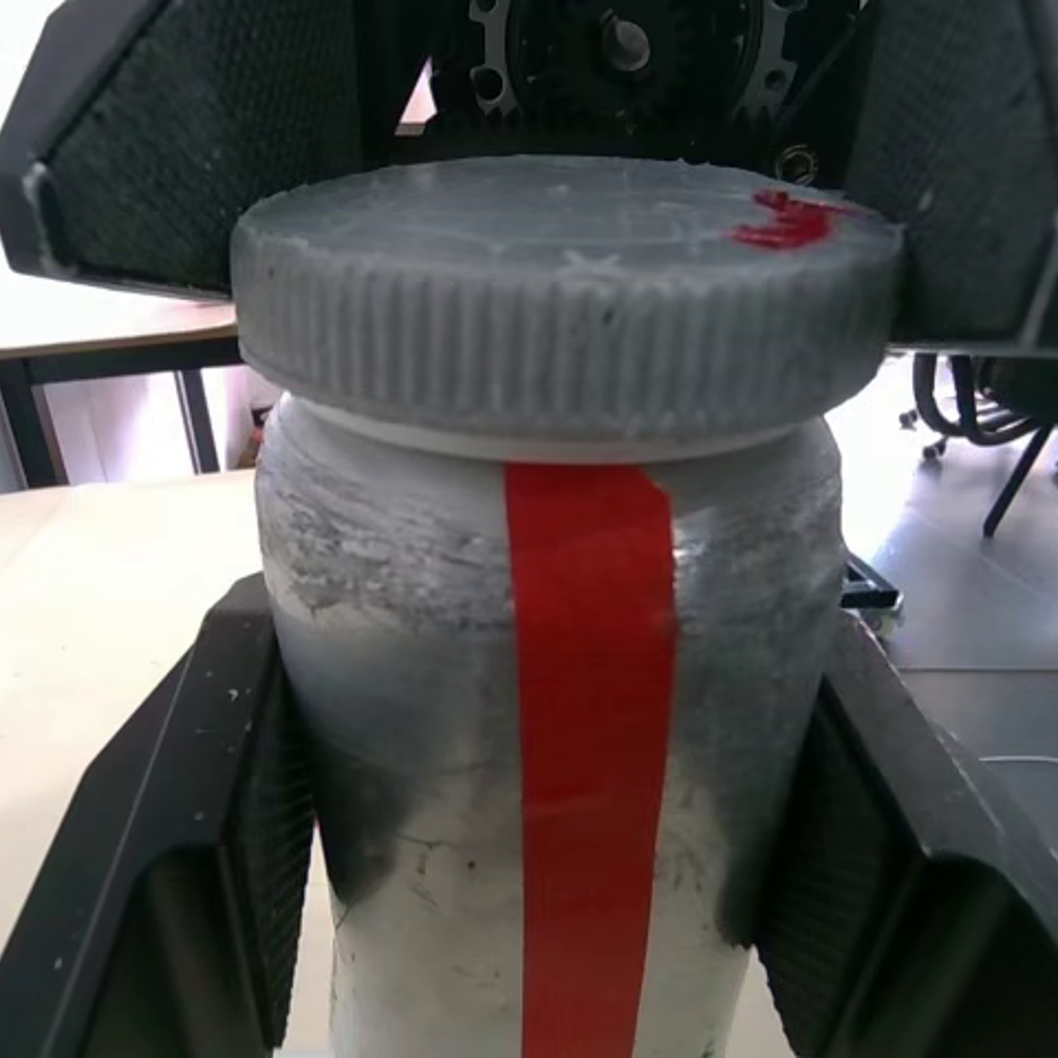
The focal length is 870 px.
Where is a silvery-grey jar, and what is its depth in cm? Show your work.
Pixel: (404, 772)
Edges: (272, 607), (838, 607)
Size in pixels = 838 - 272 = 566 px
True size ~ 4.3 cm
Distance = focal length * true size / size in pixels = 870 * 4.3 / 566 = 6.6 cm
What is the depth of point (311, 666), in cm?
6.6
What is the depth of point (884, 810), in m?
0.058
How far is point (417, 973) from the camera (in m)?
0.074
